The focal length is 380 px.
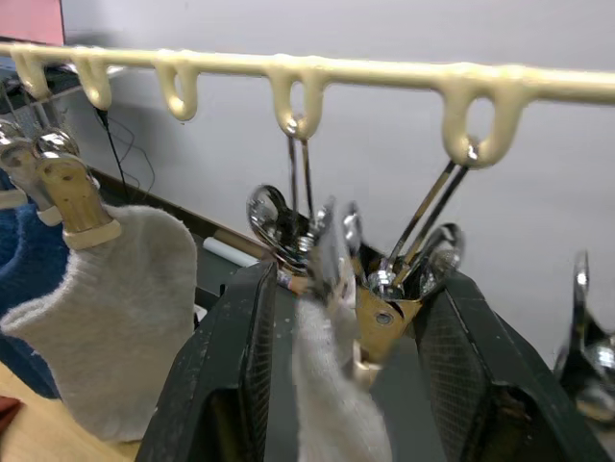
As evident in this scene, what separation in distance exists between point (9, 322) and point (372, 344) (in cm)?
15.0

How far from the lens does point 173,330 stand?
0.216 m

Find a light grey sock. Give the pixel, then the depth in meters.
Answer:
[106, 318], 0.177 meters

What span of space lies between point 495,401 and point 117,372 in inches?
8.15

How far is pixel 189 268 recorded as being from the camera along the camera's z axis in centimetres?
21.0

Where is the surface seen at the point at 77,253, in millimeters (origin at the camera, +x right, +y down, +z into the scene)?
(-97, 10, 156)

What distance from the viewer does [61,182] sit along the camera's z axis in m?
0.143

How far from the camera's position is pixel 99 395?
0.211 meters

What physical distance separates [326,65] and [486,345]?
72 mm

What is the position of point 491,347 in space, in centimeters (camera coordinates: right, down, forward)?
(3.2, 2.1, 6.6)

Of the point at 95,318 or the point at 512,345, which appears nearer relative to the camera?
the point at 512,345

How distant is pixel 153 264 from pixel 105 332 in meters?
0.039

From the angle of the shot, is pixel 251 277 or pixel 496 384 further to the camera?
pixel 251 277

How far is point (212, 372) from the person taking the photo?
2.46 inches

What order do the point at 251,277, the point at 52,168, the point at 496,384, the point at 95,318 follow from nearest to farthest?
the point at 496,384
the point at 251,277
the point at 52,168
the point at 95,318

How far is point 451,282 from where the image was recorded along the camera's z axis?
0.079m

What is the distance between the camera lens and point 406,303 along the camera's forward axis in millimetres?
85

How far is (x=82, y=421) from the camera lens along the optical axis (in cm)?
22.0
